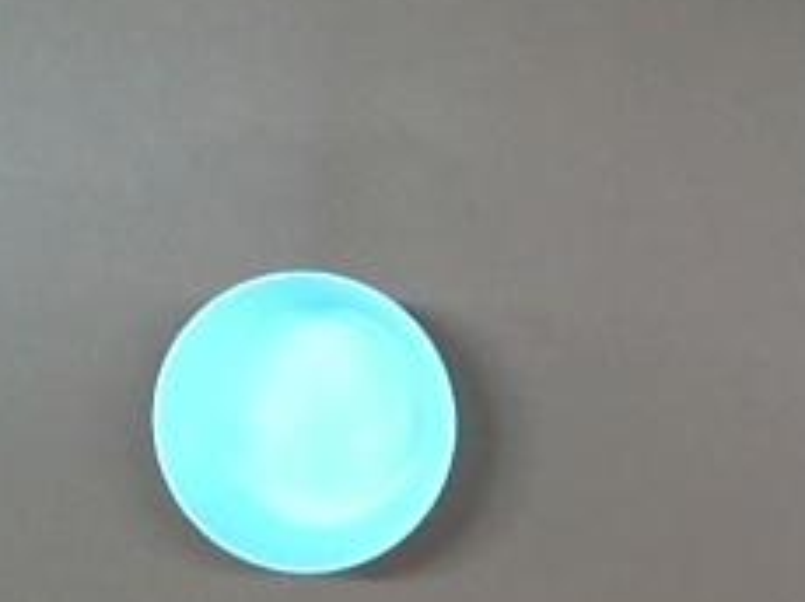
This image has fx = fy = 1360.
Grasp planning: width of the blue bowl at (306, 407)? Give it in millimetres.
about 119 mm
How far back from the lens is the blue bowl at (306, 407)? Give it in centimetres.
about 57.2 cm
